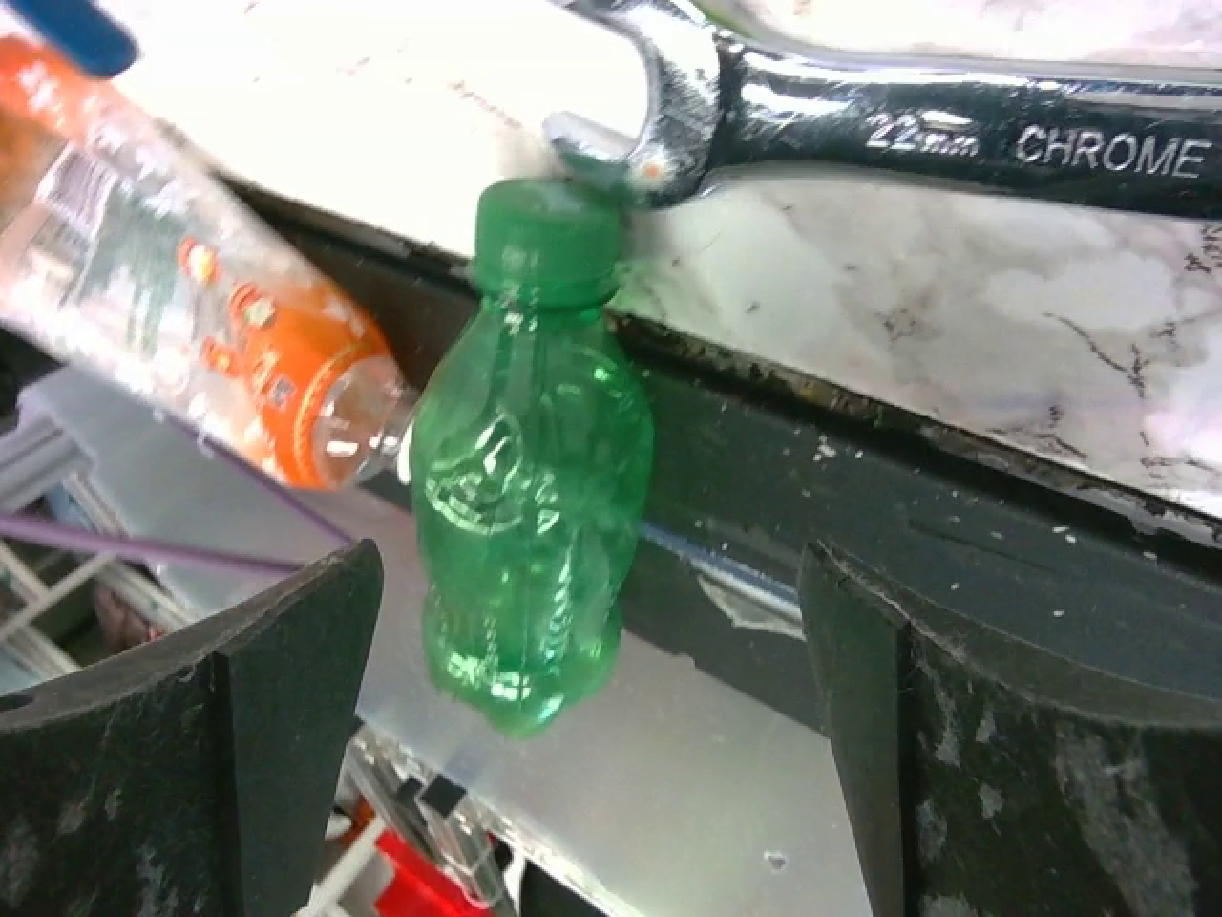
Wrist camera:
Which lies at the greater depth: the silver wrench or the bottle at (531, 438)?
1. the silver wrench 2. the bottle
2

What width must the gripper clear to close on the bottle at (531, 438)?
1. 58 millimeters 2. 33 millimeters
1

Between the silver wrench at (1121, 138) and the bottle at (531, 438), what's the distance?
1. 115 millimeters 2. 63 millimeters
1

